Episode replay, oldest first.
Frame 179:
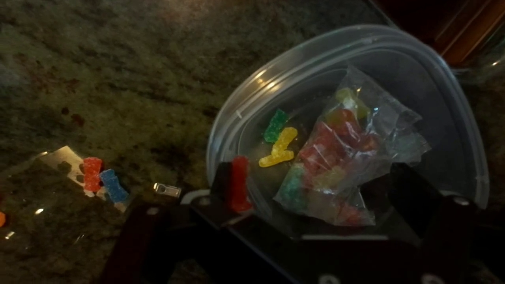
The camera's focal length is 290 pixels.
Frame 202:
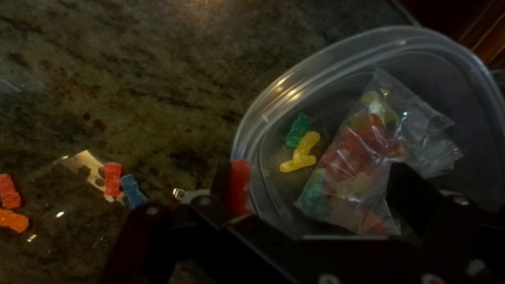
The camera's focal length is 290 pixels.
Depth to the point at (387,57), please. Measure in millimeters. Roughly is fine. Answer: 152 millimetres
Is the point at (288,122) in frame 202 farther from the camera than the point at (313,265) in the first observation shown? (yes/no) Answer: Yes
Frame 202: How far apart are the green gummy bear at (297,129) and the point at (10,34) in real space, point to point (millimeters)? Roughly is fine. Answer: 225 millimetres
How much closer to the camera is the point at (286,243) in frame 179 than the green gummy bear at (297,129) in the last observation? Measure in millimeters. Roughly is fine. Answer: 143 millimetres
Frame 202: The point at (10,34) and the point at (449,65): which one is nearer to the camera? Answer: The point at (449,65)
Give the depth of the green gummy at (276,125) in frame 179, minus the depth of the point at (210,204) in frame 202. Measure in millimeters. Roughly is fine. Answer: 121 millimetres
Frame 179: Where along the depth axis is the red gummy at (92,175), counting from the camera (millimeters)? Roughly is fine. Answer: 236 millimetres
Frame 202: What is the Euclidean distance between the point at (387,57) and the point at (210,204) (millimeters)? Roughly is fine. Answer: 118 millimetres
